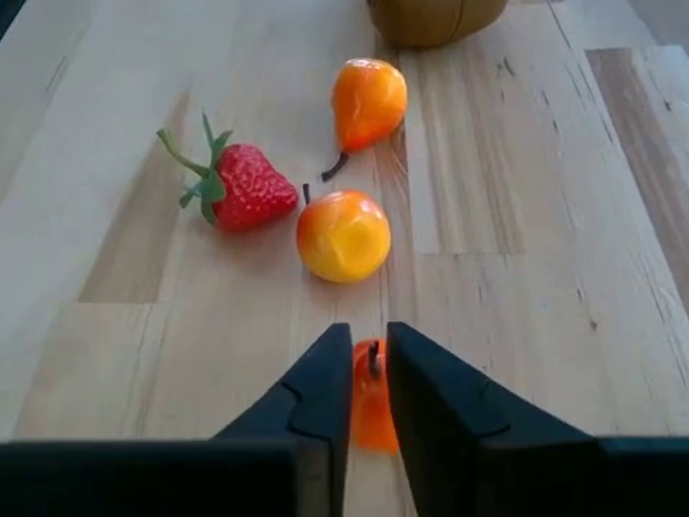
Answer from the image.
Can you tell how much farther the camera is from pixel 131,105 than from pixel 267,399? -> about 15.7 cm
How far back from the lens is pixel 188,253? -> about 17.8 cm
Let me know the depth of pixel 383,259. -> about 16.1 cm
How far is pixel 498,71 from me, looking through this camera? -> about 22.1 cm
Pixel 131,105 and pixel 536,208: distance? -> about 19.3 cm
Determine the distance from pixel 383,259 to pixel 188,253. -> about 7.6 cm
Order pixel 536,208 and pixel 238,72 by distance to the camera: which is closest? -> pixel 536,208
